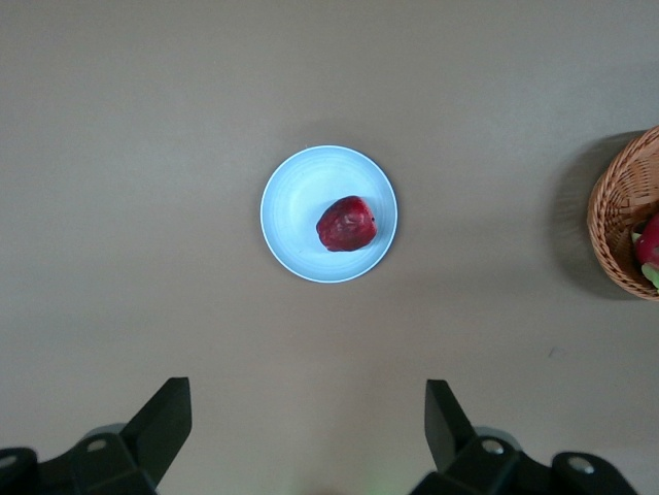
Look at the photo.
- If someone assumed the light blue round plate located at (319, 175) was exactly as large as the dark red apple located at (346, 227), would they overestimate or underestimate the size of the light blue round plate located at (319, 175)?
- Underestimate.
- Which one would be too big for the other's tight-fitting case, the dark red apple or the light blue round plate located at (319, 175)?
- The light blue round plate.
